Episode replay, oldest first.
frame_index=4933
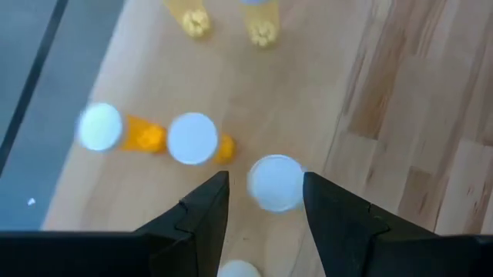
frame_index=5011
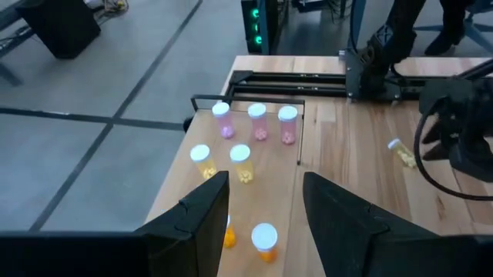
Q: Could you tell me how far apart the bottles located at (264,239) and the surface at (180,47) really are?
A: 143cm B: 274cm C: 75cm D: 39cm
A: B
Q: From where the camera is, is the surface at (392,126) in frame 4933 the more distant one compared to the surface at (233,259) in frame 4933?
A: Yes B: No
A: A
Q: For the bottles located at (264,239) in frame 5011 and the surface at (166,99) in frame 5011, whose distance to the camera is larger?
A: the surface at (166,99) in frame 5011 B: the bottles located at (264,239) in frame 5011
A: A
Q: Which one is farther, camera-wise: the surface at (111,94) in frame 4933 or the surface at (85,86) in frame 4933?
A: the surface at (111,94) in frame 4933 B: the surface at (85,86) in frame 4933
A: B
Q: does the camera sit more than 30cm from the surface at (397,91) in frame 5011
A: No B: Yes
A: B
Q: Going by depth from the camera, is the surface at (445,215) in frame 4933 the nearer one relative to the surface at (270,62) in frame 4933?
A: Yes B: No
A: B
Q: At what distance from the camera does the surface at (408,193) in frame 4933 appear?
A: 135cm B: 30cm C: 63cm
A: B
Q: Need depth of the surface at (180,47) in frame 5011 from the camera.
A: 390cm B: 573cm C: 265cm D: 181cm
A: C
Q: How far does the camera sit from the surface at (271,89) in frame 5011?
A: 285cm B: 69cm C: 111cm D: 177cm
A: B
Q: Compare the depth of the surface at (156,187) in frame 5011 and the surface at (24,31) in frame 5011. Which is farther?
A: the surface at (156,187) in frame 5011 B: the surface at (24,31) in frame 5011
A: B
